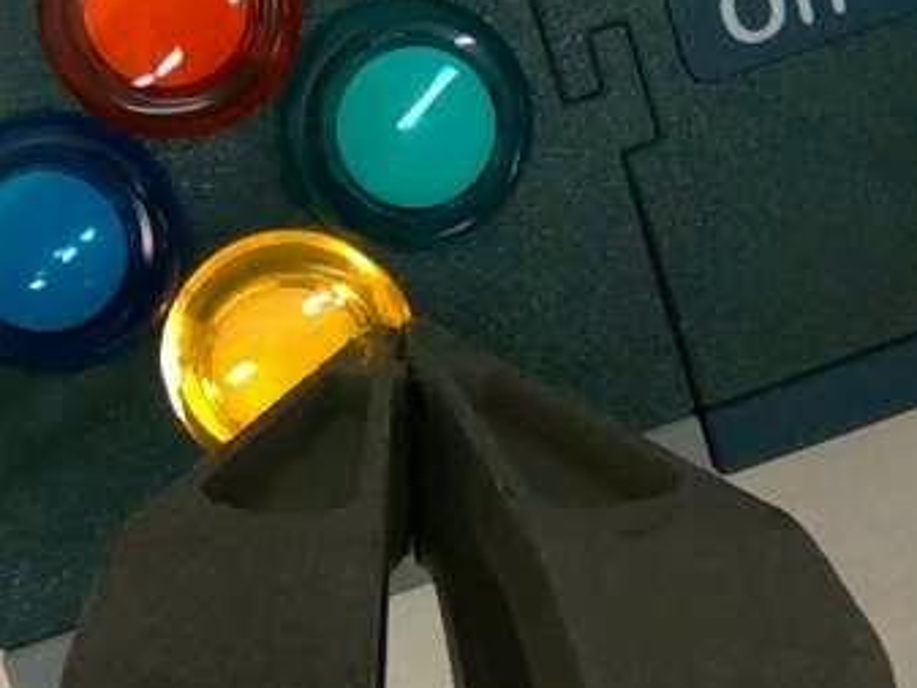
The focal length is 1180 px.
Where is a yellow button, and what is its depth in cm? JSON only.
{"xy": [273, 324], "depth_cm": 15.1}
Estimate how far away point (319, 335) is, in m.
0.150
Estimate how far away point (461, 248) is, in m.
0.155
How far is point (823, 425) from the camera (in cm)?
16.1
